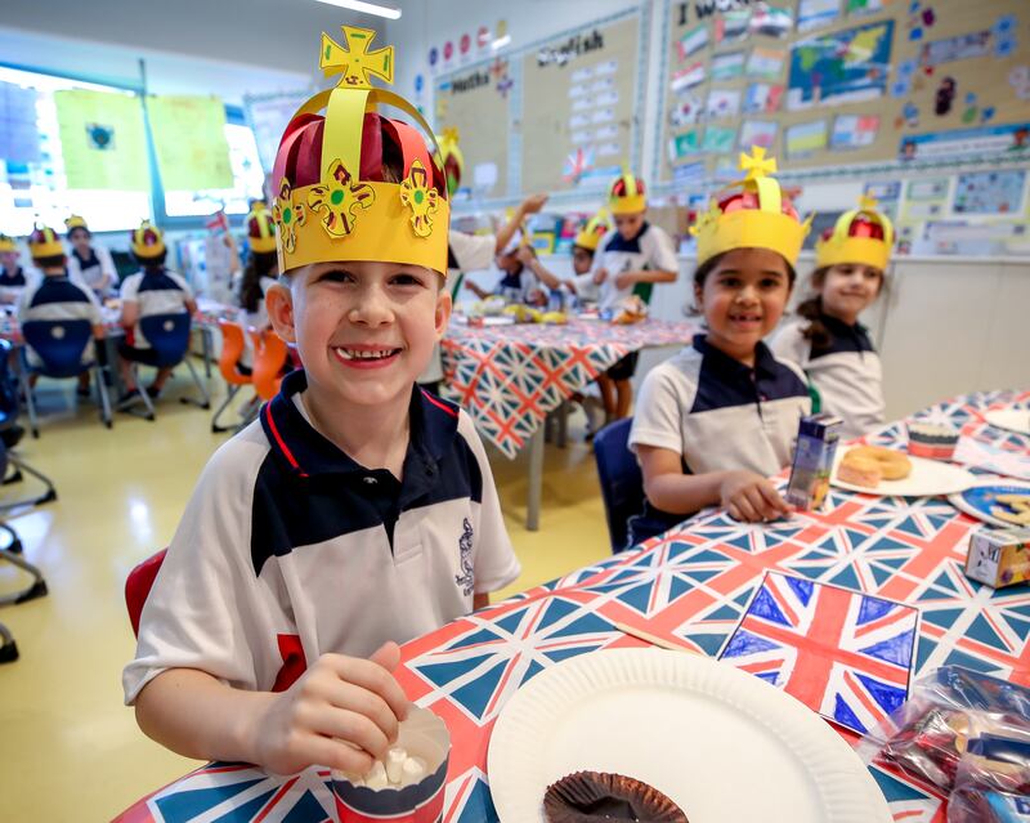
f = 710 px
What would a ruler say the glazed doughnut at [885, 460] is, lengthwise? Report lengths in inches. Digits only. 3.8
The white paper plate at [916, 481], length end to end? Report lengths in inches. Digits only. 8.3
i need the depth for the boy's paper crown at [352, 170]
Report lengths in inches. Digits only. 26.8
